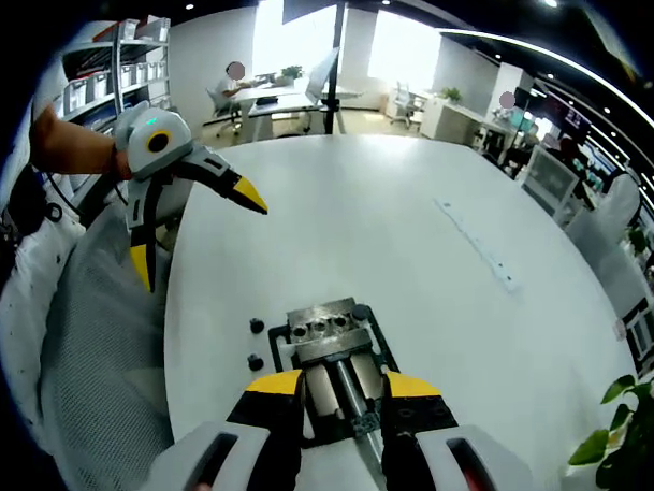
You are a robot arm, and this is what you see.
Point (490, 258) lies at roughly 39 centimeters from the camera.
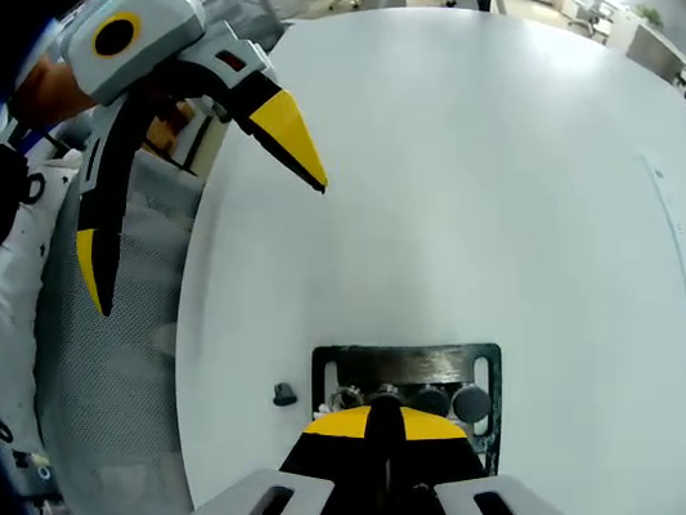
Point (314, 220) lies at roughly 24 centimeters from the camera.
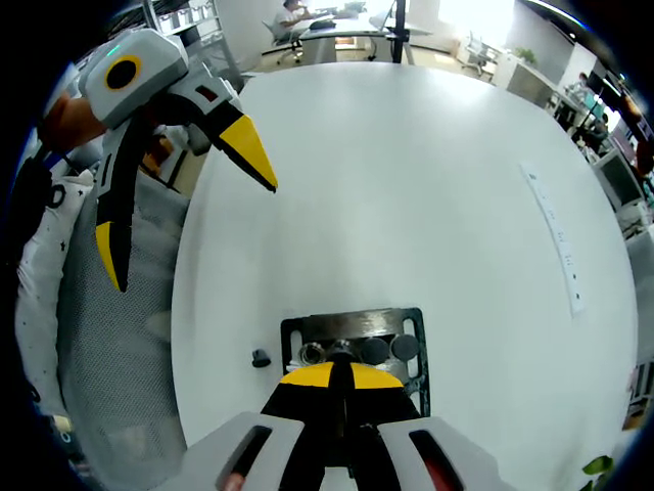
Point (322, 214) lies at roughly 25 centimeters from the camera.
